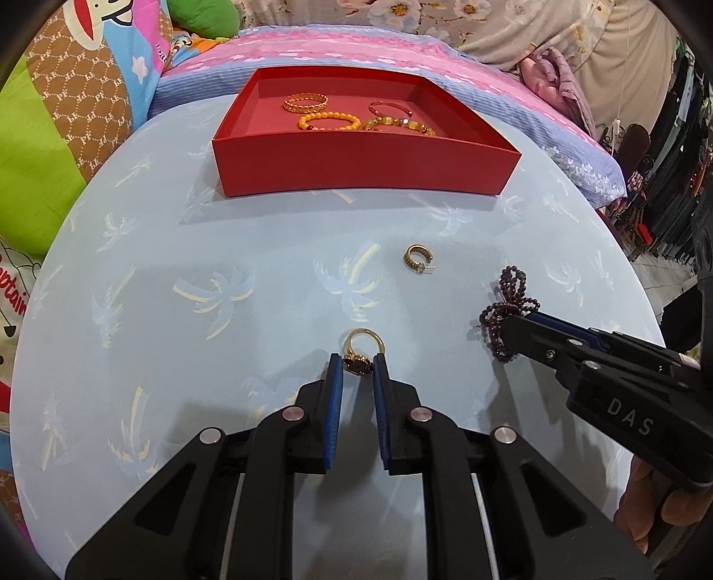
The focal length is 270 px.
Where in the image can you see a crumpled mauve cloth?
(556,75)

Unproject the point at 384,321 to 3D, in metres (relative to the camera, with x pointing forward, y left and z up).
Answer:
(0.145, -0.015, -0.017)

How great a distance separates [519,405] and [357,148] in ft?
0.619

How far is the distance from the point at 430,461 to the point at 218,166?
0.639 feet

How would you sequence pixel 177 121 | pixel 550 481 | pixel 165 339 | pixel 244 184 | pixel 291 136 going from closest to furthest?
pixel 550 481
pixel 165 339
pixel 291 136
pixel 244 184
pixel 177 121

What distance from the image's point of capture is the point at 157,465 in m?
0.085

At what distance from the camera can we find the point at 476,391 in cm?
12.9

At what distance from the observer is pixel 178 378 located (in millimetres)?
112

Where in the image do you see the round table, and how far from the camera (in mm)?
(187, 249), 153 mm

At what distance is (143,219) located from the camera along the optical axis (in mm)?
162

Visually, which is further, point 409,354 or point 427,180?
point 427,180

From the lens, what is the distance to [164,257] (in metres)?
0.147

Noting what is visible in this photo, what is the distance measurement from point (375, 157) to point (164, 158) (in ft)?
0.717

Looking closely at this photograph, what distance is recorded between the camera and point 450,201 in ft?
0.684

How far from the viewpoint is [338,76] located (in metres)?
0.295

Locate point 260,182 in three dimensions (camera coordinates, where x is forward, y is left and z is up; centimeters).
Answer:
(17.6, 6.8, 7.6)

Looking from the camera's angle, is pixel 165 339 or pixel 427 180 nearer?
pixel 165 339

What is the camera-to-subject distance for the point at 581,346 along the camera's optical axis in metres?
0.088

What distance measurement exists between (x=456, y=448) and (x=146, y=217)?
9.41 inches
